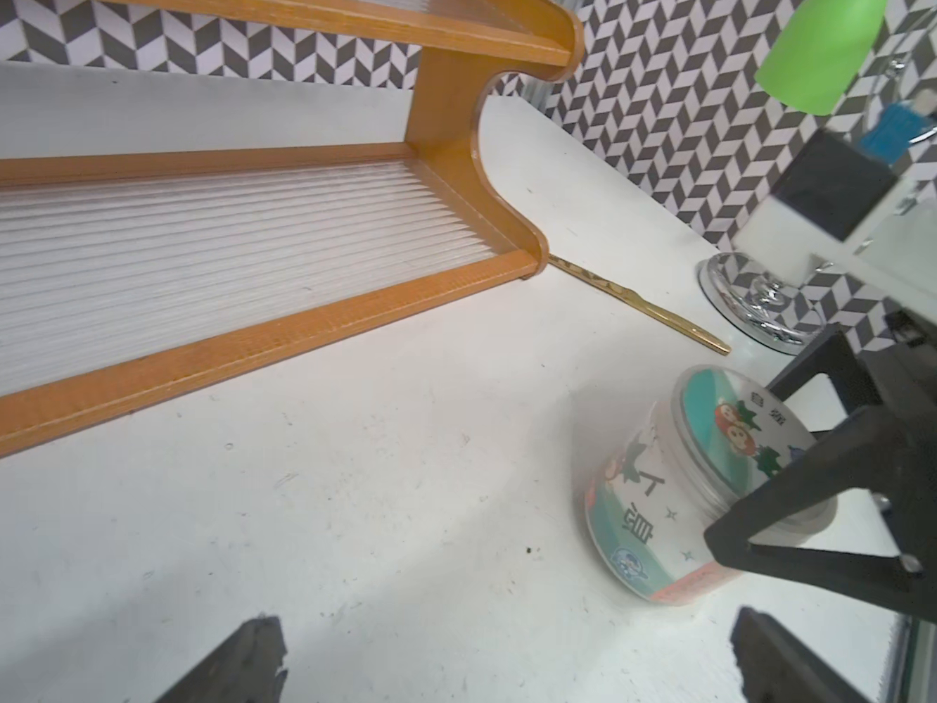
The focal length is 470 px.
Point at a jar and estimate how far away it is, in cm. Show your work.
Pixel: (664, 491)
Edge pixels: (620, 580), (774, 396)
Span in pixels = sqrt((774 - 620)**2 + (580 - 396)**2) = 240 px
Actual span ~ 11.4 cm
Distance from the camera = focal length * actual span / span in pixels = 470 * 11.4 / 240 = 22.3 cm
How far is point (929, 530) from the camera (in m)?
0.142
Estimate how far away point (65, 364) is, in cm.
23.0
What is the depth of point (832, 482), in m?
0.157
